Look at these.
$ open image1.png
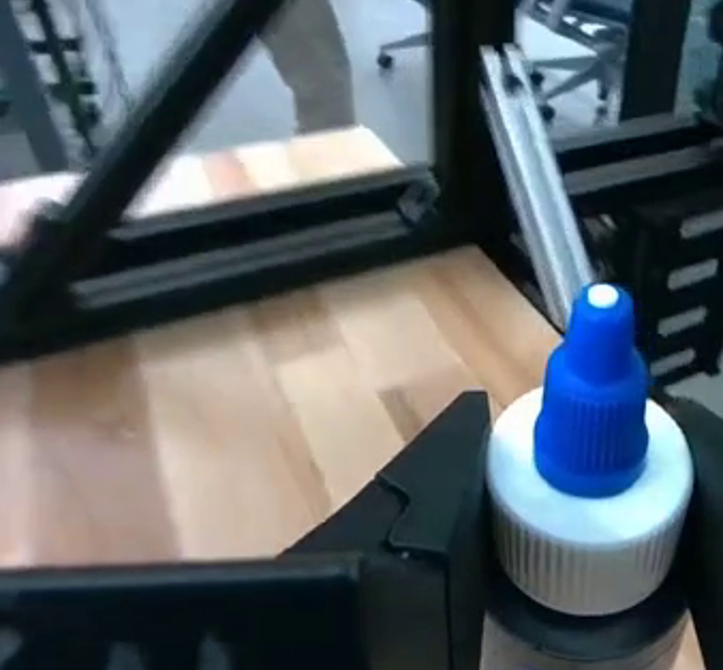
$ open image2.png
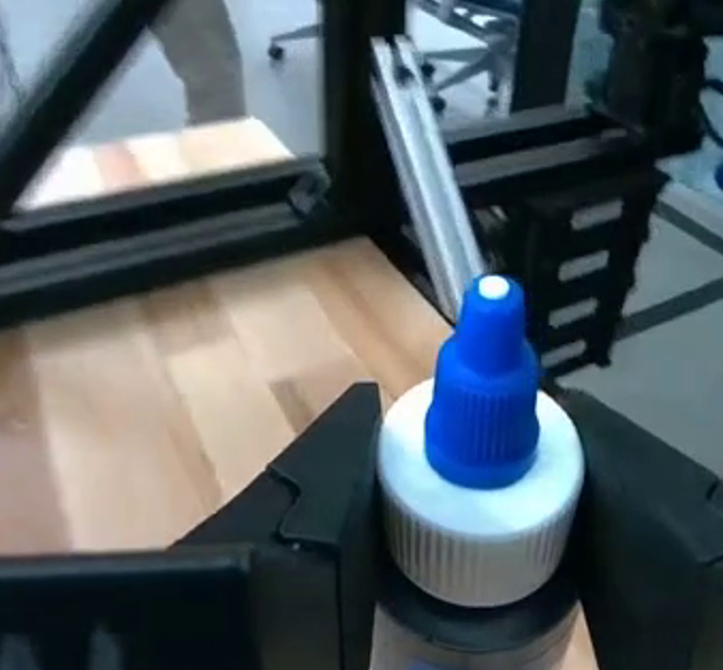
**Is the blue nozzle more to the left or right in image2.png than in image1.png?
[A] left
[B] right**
A

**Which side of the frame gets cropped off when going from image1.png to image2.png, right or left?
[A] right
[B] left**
B

